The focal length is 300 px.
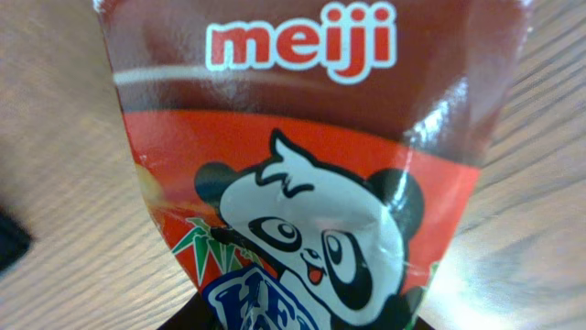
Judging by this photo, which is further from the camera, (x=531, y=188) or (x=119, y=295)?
(x=119, y=295)

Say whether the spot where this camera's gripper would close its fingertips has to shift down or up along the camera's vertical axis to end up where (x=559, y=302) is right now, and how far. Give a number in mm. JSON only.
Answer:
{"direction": "down", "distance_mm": 29}

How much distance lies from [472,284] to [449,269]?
0.015 meters

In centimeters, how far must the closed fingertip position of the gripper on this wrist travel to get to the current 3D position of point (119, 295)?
9.8

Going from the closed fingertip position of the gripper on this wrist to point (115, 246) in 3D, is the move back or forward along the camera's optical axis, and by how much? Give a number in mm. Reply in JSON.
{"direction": "forward", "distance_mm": 35}

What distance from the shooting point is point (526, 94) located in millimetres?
102

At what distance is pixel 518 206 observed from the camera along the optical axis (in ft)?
0.386

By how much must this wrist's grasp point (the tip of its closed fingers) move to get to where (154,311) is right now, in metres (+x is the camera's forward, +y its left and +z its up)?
(0.049, 0.066, -0.037)

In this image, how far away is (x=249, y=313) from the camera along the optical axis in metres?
0.066

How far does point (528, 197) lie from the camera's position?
11.6 cm

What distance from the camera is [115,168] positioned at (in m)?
0.117

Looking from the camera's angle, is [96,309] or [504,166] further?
[96,309]

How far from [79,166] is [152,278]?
59mm

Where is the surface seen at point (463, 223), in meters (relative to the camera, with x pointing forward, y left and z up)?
(0.121, -0.071, -0.024)

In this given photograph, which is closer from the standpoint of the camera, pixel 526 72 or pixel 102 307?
pixel 526 72

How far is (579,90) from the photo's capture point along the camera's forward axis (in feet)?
0.332

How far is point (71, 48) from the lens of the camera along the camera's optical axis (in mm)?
101

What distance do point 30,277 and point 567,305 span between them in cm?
24.9

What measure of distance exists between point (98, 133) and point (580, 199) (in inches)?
7.42

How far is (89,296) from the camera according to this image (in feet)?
0.464

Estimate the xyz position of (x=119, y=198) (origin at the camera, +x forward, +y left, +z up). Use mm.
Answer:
(122, 70, -14)

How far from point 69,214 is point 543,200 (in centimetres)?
19.5

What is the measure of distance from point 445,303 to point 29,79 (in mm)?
193

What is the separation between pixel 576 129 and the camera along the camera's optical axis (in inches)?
4.17

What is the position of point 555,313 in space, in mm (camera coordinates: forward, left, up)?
(137, -123, -69)
